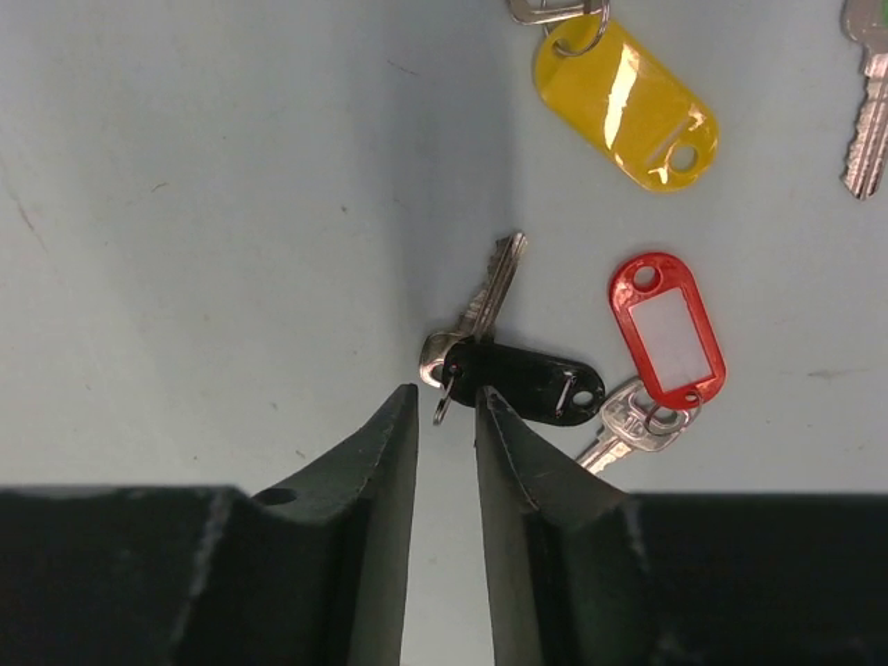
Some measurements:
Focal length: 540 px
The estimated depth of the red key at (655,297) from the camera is 0.145 m.
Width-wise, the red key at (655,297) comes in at 0.022 m.
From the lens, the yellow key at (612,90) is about 0.124 m away.
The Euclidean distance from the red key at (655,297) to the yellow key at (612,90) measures 0.054 m.
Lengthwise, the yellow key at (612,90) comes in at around 0.049 m.
